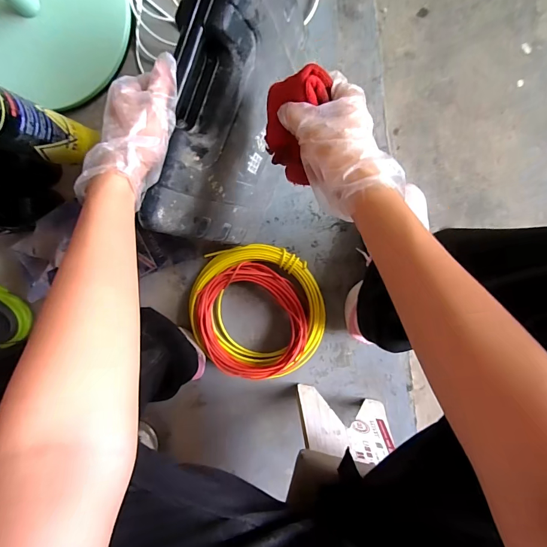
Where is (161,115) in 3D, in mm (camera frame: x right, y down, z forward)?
(-110, -155, 338)

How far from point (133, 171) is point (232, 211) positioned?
0.189 m

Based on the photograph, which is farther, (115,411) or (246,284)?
(246,284)

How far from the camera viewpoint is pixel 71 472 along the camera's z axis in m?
0.190

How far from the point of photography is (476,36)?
0.633 metres

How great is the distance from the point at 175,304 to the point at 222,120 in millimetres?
384

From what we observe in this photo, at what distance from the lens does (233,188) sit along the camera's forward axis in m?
0.466

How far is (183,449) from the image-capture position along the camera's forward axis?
0.710 metres

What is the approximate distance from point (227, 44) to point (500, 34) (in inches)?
22.54

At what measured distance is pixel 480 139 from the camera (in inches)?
26.03

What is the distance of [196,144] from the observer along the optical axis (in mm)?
374

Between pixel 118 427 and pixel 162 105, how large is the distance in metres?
0.291

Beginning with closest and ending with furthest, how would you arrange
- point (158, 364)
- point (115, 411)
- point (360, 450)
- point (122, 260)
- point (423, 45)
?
point (115, 411) < point (122, 260) < point (158, 364) < point (360, 450) < point (423, 45)

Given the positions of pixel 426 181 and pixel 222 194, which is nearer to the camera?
pixel 222 194

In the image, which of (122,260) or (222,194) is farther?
(222,194)

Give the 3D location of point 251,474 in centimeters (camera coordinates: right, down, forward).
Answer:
(-4.7, 43.1, 73.8)

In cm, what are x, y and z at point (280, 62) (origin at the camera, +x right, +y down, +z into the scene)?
(0.9, -26.7, 43.5)

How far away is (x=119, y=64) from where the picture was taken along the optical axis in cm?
58.5

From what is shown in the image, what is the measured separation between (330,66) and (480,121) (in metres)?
0.313

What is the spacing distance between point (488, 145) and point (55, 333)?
762 millimetres

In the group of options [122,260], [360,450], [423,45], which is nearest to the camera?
[122,260]

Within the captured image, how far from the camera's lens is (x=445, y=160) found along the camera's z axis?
2.177ft

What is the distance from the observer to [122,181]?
316 millimetres
